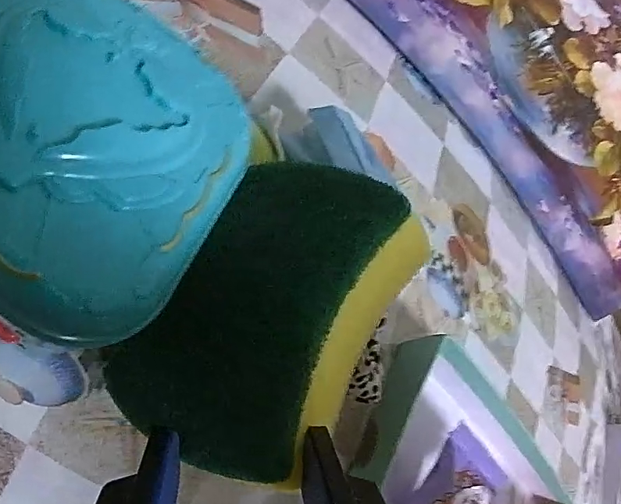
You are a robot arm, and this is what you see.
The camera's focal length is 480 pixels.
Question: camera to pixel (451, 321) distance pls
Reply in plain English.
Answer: Close to 296 mm.

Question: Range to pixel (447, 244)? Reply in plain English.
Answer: 316 mm, roughly.

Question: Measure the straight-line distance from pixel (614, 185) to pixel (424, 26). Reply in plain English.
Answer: Just about 233 mm.

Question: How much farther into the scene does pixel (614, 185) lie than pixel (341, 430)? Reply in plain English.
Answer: 182 mm farther.

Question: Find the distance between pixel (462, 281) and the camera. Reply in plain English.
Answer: It's 316 mm away.

